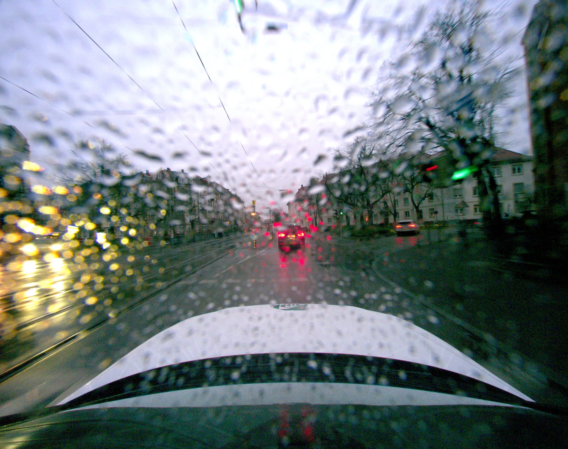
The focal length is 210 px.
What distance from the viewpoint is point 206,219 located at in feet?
222

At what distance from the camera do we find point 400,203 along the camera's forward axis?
49793 millimetres

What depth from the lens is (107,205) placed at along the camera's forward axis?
30.5 m

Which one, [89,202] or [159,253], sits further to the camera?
[89,202]

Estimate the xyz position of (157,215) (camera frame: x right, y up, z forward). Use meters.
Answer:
(-10.02, 0.57, 16.37)

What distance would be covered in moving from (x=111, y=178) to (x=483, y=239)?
4089 cm

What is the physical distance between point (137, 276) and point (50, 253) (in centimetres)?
1126

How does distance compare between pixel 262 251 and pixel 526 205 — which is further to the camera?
pixel 262 251

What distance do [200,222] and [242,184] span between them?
55251mm

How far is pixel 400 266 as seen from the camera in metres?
7.15

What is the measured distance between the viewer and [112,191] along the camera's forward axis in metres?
29.7

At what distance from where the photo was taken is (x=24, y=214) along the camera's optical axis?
30003mm

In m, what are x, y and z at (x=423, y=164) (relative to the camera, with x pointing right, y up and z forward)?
(2.79, 1.20, 4.38)

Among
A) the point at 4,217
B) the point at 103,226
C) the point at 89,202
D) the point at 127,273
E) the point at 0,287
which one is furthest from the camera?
the point at 4,217

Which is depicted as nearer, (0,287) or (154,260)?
(0,287)

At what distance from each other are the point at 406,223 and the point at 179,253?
2118cm

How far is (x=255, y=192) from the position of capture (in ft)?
56.4

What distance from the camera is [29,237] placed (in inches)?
1336

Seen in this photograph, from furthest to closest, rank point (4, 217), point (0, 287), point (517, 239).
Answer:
point (4, 217) > point (0, 287) > point (517, 239)

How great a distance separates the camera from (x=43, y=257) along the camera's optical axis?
61.4ft

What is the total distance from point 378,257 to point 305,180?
28.7m

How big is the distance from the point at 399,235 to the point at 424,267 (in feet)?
55.1

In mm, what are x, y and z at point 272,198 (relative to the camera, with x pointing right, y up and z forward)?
(-1271, 1989, 17141)
